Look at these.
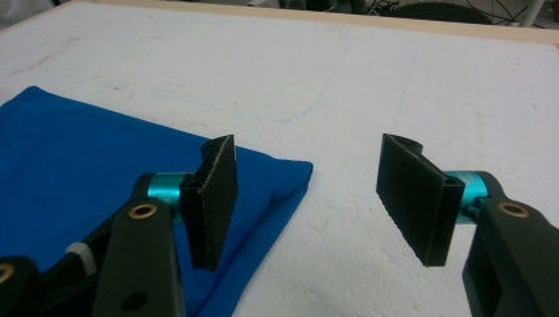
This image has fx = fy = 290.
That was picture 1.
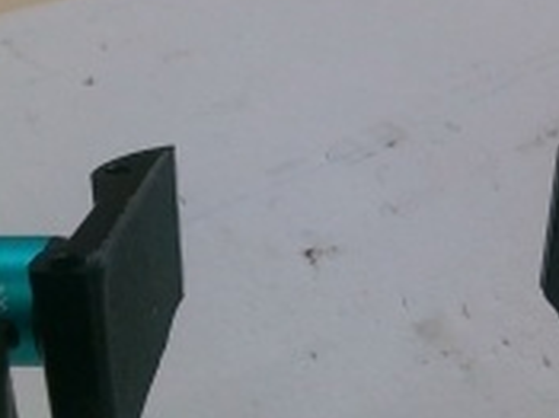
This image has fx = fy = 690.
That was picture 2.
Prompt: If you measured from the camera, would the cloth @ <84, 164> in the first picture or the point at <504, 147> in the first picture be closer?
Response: the point at <504, 147> in the first picture

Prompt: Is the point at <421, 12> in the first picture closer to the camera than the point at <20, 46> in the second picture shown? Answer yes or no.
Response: no

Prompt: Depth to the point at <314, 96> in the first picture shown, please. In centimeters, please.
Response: ~27.4 centimeters

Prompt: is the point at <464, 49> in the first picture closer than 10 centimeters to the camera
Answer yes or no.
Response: no

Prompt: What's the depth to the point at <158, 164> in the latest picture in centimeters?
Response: ~10.0 centimeters

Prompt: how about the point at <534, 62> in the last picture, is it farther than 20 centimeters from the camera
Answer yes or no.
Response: yes

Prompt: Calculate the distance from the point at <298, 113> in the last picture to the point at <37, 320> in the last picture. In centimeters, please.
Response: ~25.2 centimeters

